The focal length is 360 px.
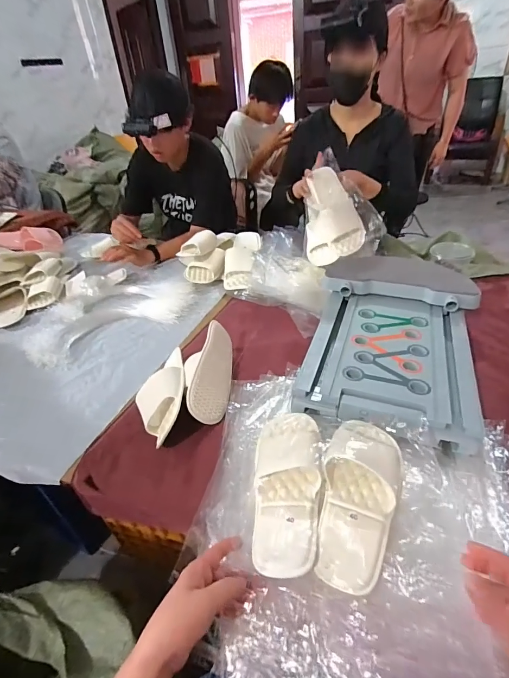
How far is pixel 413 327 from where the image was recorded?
0.778 metres

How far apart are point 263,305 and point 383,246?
1.568ft

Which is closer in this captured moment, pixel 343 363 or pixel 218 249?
pixel 343 363

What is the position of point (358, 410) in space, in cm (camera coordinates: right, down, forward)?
(17.3, 11.9, 60.0)

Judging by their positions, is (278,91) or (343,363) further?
(278,91)

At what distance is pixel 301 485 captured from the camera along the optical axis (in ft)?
1.697

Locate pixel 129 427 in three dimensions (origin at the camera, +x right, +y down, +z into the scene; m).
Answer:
(-0.249, 0.176, 0.716)

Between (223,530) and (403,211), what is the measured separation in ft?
4.231

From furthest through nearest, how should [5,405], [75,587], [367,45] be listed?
[367,45], [5,405], [75,587]

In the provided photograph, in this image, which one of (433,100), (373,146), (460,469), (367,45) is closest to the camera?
(460,469)

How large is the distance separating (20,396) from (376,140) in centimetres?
131.9

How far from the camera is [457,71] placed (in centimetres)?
192.3

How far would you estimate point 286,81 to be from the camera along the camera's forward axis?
73.71 inches

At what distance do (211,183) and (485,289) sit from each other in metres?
1.092

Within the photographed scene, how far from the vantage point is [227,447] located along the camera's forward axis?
23.98 inches

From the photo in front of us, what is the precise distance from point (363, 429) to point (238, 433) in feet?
0.675

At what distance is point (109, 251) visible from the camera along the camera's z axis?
1162mm

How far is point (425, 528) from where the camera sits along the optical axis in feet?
1.501

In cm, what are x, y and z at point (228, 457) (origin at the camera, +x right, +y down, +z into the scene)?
(-4.2, 19.3, 58.5)

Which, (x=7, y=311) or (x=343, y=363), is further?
(x=7, y=311)

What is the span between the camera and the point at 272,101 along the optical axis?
1.921 metres

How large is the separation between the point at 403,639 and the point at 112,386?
0.679m

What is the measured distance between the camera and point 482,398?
27.19 inches
